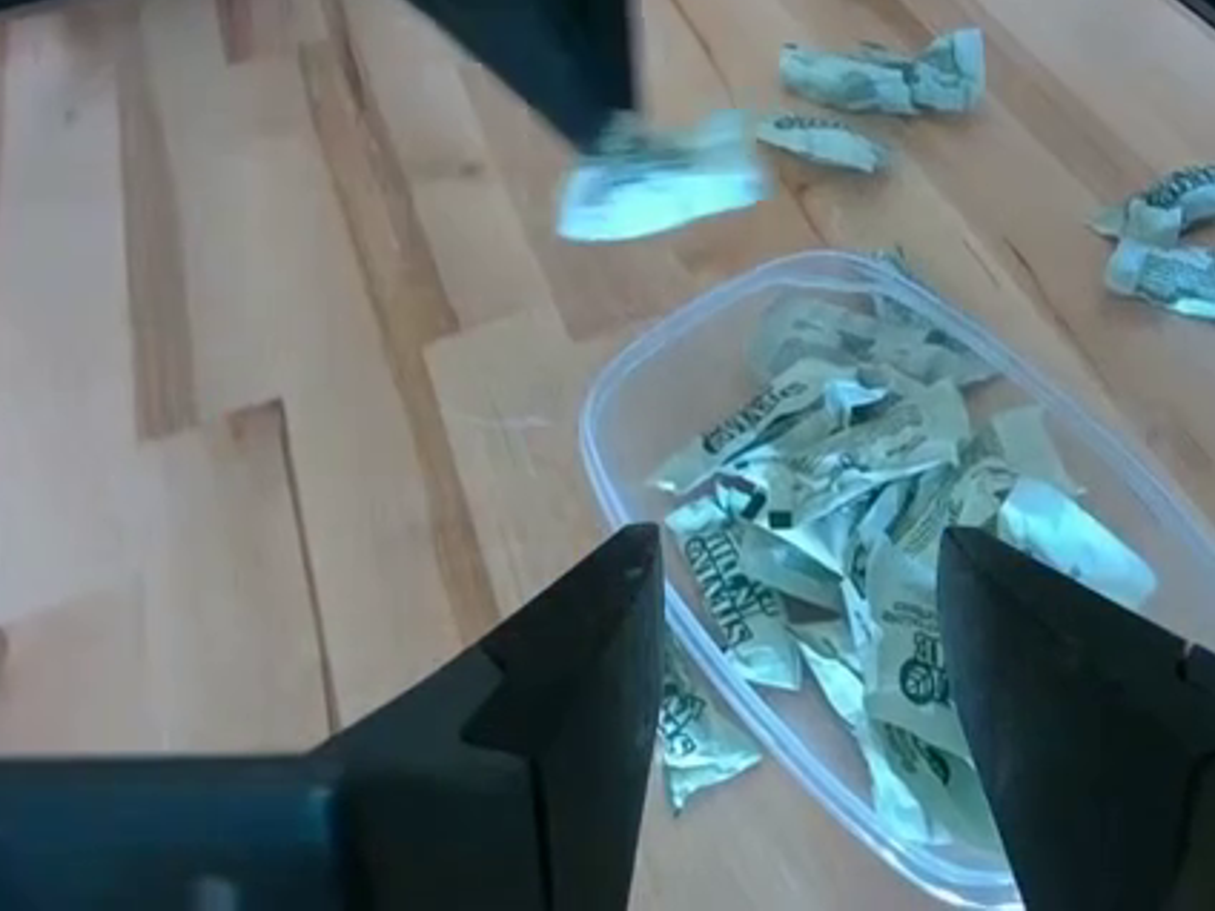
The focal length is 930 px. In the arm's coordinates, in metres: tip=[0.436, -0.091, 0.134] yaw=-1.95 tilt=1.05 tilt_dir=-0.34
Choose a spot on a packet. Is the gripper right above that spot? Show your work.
Packet: at (1210, 285)
Going straight down, the gripper lands at: (809, 845)
Gap right in the picture ~ 0.126 m
Gap up in the picture ~ 0.145 m
Picture right, in the arm's axes = (cos(yaw), sin(yaw)) = (cos(-1.95), sin(-1.95)) = (-0.370, -0.929)
Picture up, in the arm's axes = (-sin(yaw), cos(yaw)) = (0.929, -0.370)
Move = gap right * picture right + gap up * picture up = 0.126 * (-0.370, -0.929) + 0.145 * (0.929, -0.370) = (0.088, -0.171) m
Target = tip + move = (0.436, -0.091) + (0.088, -0.171) = (0.524, -0.262) m
Length of the move = sqrt(0.088**2 + (-0.171)**2) = 0.192 m
Lined up (within 0.02 m)? 0.192 >= 0.02, so no
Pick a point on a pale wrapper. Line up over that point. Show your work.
Pale wrapper: at (1050, 528)
Going straight down, the gripper lands at: (809, 845)
Gap right in the picture ~ 0.051 m
Gap up in the picture ~ 0.045 m
Picture right, in the arm's axes = (cos(yaw), sin(yaw)) = (cos(-1.95), sin(-1.95)) = (-0.370, -0.929)
Picture up, in the arm's axes = (-sin(yaw), cos(yaw)) = (0.929, -0.370)
Move = gap right * picture right + gap up * picture up = 0.051 * (-0.370, -0.929) + 0.045 * (0.929, -0.370) = (0.023, -0.064) m
Target = tip + move = (0.436, -0.091) + (0.023, -0.064) = (0.459, -0.155) m
Length of the move = sqrt(0.023**2 + (-0.064)**2) = 0.068 m
Already lined up (within 0.02 m)? 0.068 >= 0.02, so no
